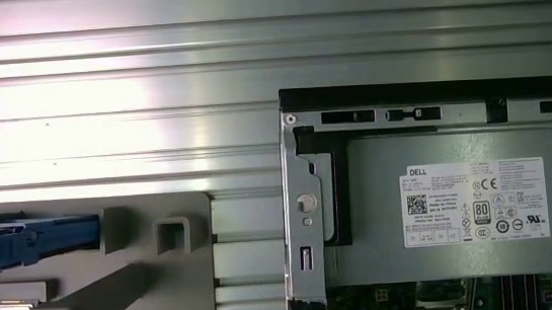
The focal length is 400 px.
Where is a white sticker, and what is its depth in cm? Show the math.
Location: (490, 201)
Edge pixels: (402, 207), (545, 197)
Apparent size = sqrt((545 - 402)**2 + (207 - 197)**2) = 143 px
Real size ~ 7.7 cm
Depth = focal length * real size / apparent size = 400 * 7.7 / 143 = 21.5 cm
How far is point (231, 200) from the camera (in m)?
0.367
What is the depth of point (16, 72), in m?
0.373
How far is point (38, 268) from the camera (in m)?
0.355
